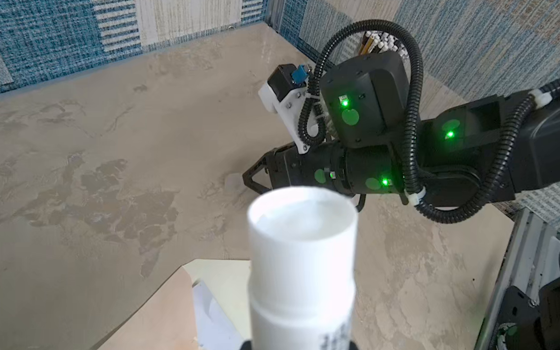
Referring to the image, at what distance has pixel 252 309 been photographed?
6.6cm

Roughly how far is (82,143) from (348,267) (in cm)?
49.1

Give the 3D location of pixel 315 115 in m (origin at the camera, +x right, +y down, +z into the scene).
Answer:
(0.040, -0.061, 0.337)

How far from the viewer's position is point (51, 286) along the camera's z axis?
338 millimetres

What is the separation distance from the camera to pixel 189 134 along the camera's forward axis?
50.6 cm

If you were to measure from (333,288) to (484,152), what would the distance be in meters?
0.218

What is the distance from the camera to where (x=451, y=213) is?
236mm

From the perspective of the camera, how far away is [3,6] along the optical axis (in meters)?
0.446

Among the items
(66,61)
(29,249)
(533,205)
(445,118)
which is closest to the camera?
(445,118)

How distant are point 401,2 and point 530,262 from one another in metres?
0.515

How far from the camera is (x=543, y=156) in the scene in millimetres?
206

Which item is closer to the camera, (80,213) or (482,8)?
(80,213)

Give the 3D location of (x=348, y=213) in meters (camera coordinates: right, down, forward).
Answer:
(0.015, 0.008, 0.064)

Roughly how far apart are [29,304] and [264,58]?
0.561 m

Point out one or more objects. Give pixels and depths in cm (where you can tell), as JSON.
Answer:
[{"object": "white glue stick", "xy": [302, 281]}, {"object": "white letter", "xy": [215, 325], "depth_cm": 34.4}]

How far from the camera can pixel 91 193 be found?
411 mm

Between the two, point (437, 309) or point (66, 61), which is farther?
point (66, 61)

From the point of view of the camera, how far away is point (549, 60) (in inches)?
18.45
